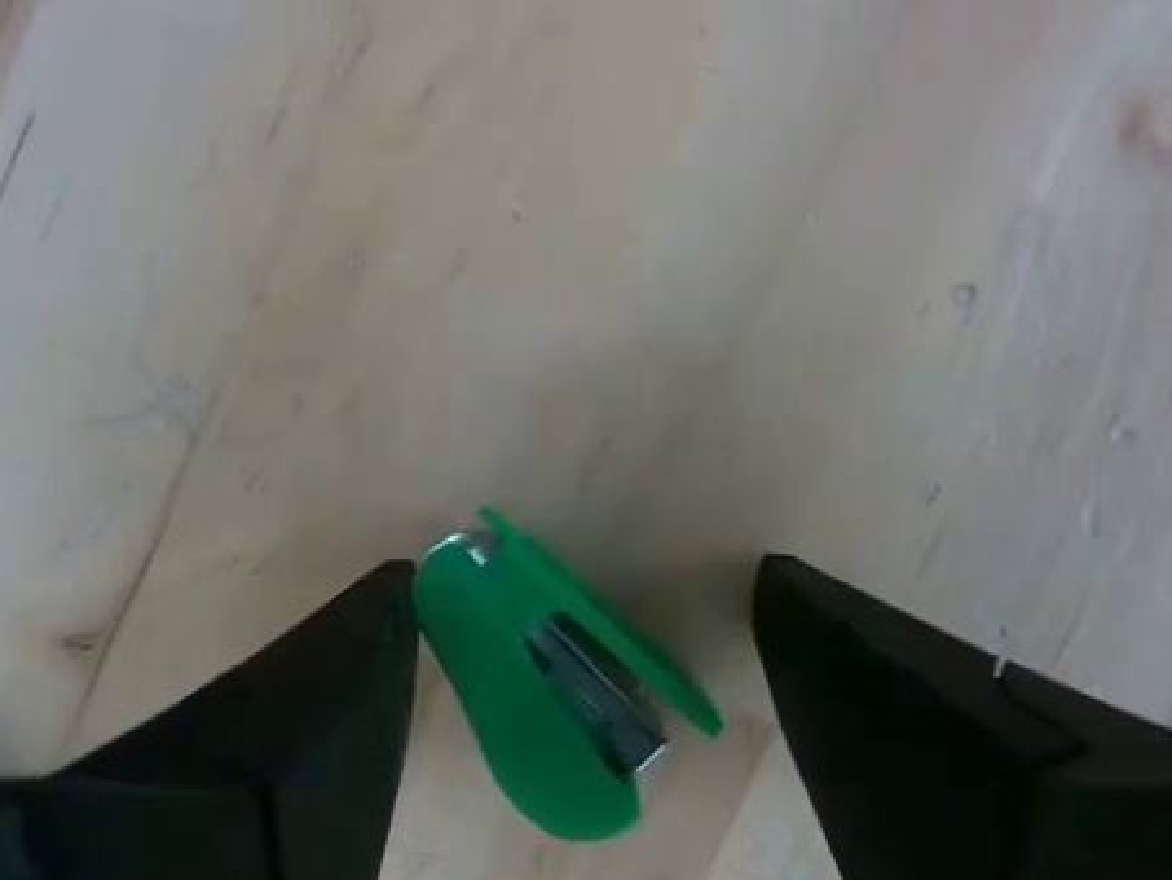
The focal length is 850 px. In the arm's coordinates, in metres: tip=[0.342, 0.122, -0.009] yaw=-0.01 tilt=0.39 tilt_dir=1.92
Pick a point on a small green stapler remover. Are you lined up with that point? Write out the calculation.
Small green stapler remover: pixel (554, 679)
Going straight down, the gripper lands at: (611, 607)
Offset right in the image ≈ -0.006 m
Offset up in the image ≈ -0.006 m
Image right, in the arm's axes = (cos(yaw), sin(yaw)) = (cos(-0.01), sin(-0.01)) = (1.000, -0.010)
Image up, in the arm's axes = (-sin(yaw), cos(yaw)) = (0.010, 1.000)
Move = offset right × image right + offset up × image up = -0.006 × (1.000, -0.010) + (-0.006) × (0.010, 1.000) = (-0.006, -0.006) m
Goal = tip + move = (0.342, 0.122) + (-0.006, -0.006) = (0.336, 0.116) m
Distance to move = √((-0.006)² + (-0.006)²) = 0.008 m
Lined up (within 0.02 m)? 0.008 < 0.02, so yes
